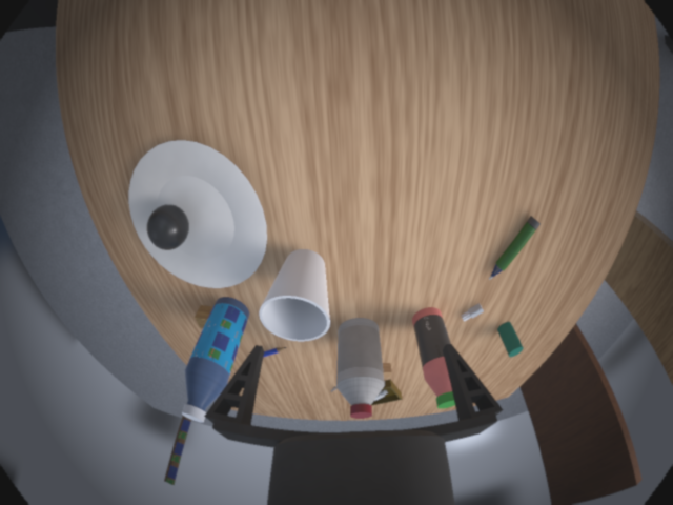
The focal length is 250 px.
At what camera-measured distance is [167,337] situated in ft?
1.515

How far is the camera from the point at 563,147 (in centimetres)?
20.3

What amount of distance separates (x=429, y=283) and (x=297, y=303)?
0.611 feet

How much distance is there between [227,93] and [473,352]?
61.5 cm

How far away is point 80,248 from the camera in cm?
116.6

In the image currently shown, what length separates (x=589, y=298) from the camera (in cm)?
36.4

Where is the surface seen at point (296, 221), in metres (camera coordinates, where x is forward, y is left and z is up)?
(0.285, 0.047, 0.036)

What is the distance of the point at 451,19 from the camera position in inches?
5.70

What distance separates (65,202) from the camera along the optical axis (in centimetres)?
94.0

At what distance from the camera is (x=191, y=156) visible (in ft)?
0.737

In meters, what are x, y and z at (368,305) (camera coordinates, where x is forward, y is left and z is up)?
(0.363, -0.048, -0.080)

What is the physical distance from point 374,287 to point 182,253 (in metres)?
0.283

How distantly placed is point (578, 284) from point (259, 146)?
0.625 meters

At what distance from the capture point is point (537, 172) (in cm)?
22.8

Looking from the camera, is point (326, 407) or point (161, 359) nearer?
point (326, 407)

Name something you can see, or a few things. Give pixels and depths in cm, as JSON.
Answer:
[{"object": "plug", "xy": [472, 311], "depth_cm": 35.5}, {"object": "bottle", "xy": [360, 365], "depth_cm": 30.8}, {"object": "plate", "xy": [209, 209], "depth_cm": 27.2}, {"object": "cup", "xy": [297, 312], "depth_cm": 29.2}, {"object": "marker", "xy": [515, 246], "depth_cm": 27.6}, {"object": "ball", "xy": [167, 227], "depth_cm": 23.2}]

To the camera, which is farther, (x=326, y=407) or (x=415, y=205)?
(x=326, y=407)

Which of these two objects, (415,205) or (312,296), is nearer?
(312,296)
